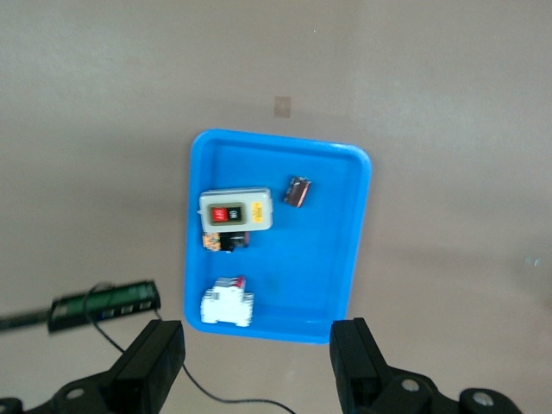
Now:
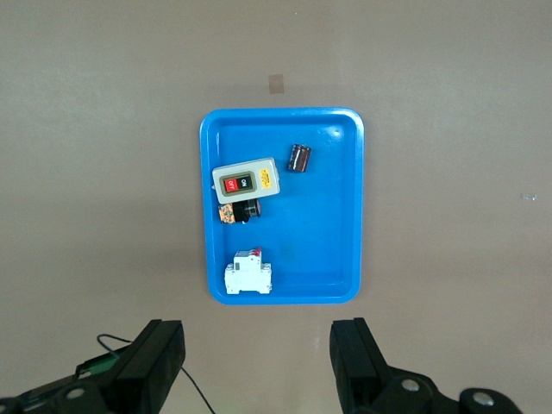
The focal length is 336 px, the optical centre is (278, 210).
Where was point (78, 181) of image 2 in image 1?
[52, 183]
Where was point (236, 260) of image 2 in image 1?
[216, 289]
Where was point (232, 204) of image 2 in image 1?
[218, 233]
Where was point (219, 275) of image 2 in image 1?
[196, 301]
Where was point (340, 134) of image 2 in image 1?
[344, 170]
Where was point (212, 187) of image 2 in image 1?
[198, 212]
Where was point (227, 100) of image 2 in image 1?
[226, 117]
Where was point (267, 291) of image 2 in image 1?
[246, 324]
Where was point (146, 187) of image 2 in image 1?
[127, 199]
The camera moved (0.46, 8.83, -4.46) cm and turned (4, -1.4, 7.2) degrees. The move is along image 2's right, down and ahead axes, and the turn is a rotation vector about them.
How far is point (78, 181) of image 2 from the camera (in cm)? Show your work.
Match in image 1: (52, 183)
Lens distortion: small
With the camera's turn undone = (52, 183) rotated by (-4, 1.4, -7.2) degrees = (64, 234)
Disparity in y = 234 − 181 = 53 px
Pixels from centre = 234 − 210 = 24 px
Depth = (focal length × move down − pixels from centre × move ahead) ÷ disparity = (336 × 8.83 − 24 × (-4.46)) ÷ 53 = (2966.88 − (-107.04)) ÷ 53 = 3073.92 ÷ 53 = 58.0 cm
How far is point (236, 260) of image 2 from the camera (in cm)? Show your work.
Match in image 1: (216, 289)
Lens distortion: small
With the camera's turn undone = (216, 289) rotated by (-4, 1.4, -7.2) degrees = (235, 321)
Disparity in y = 321 − 260 = 61 px
Pixels from centre = 321 − 210 = 111 px
Depth = (focal length × move down − pixels from centre × move ahead) ÷ disparity = (336 × 8.83 − 111 × (-4.46)) ÷ 61 = (2966.88 − (-495.06)) ÷ 61 = 3461.94 ÷ 61 = 56.8 cm
